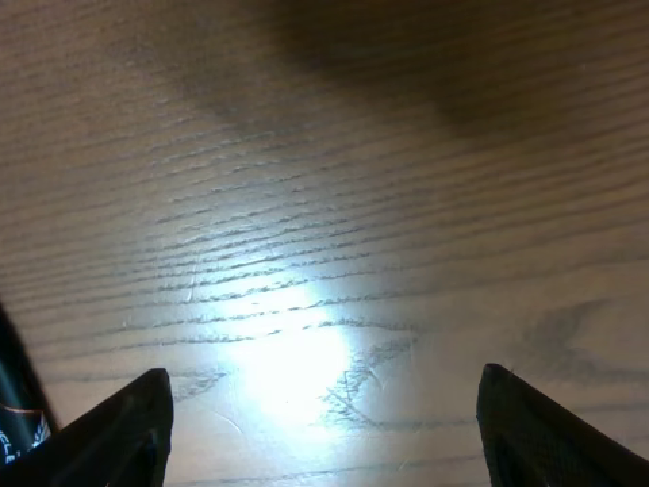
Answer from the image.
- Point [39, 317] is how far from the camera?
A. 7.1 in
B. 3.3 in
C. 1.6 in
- A.
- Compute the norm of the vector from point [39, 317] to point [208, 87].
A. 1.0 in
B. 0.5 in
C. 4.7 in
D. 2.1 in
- C.
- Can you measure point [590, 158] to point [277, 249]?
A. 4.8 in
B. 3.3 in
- A.
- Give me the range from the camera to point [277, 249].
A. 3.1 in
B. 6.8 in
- B.
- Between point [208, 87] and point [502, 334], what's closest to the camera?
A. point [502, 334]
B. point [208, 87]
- B.
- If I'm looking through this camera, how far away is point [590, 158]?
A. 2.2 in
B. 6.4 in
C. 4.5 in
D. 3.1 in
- B.
